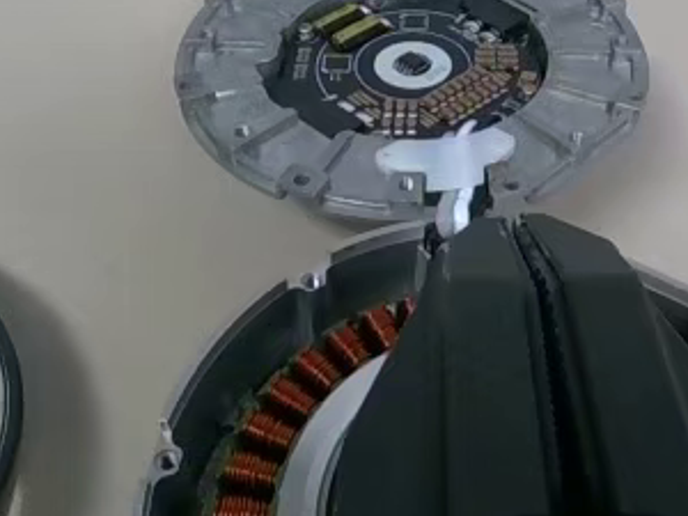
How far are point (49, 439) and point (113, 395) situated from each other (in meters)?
0.012

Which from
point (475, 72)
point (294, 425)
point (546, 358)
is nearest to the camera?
point (546, 358)

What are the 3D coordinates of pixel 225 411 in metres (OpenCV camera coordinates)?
(-0.017, 0.022, 0.135)

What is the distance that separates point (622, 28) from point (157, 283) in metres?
0.103

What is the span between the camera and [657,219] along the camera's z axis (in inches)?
6.99

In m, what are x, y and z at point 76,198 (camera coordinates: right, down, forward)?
(-0.053, -0.012, 0.183)

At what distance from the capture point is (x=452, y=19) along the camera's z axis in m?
0.188

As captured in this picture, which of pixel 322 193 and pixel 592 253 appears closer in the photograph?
pixel 592 253

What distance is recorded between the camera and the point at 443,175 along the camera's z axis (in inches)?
5.83

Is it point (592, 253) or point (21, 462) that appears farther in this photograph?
point (21, 462)

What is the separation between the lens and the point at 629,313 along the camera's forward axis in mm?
71

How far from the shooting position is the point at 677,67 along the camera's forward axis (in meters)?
0.204

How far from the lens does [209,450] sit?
0.131m

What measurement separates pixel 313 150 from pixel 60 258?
5.3cm

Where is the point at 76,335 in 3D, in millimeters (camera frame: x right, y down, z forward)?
(-46, 13, 163)

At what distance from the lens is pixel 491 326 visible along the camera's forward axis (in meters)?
0.072

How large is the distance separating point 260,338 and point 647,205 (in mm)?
87

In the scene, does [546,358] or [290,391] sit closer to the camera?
[546,358]

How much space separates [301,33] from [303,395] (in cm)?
8.3

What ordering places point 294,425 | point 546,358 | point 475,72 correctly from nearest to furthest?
1. point 546,358
2. point 294,425
3. point 475,72

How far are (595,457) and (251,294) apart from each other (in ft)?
0.371

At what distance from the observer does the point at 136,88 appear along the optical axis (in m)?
0.202

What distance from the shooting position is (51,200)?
18.3cm
